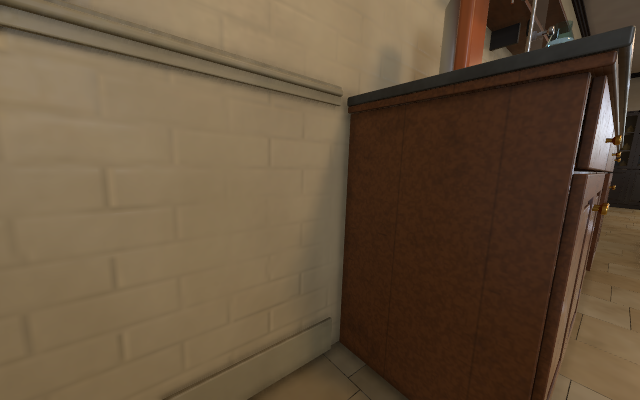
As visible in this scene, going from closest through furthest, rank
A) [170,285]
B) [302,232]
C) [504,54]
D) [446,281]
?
[170,285] < [446,281] < [302,232] < [504,54]

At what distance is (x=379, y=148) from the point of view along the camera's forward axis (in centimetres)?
75.7

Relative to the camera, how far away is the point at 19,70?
15.14 inches

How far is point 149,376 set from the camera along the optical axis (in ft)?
1.841

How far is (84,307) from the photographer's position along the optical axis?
47.3 centimetres

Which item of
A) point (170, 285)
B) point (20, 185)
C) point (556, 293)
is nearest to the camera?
point (20, 185)

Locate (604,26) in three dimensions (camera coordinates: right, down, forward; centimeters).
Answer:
(394.3, -240.5, 339.0)

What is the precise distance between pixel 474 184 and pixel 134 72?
2.455 ft

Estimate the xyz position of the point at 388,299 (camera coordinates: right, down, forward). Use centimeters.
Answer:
(21.6, 31.3, 77.0)

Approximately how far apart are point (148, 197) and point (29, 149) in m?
0.180

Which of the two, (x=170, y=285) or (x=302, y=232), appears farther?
(x=302, y=232)

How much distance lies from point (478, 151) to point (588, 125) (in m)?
0.169

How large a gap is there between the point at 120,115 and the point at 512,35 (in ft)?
6.365

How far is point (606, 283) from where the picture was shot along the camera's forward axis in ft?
5.121

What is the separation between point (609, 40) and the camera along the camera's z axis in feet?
1.260

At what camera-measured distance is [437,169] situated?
0.624 metres

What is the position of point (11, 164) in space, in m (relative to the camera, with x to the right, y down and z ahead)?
(-0.495, -0.057, 0.392)

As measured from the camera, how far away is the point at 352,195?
859mm

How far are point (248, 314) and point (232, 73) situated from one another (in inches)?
25.13

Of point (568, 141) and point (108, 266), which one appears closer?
point (568, 141)

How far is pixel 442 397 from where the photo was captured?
65.6 cm

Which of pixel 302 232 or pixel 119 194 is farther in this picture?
pixel 302 232

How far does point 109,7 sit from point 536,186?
86.3 centimetres
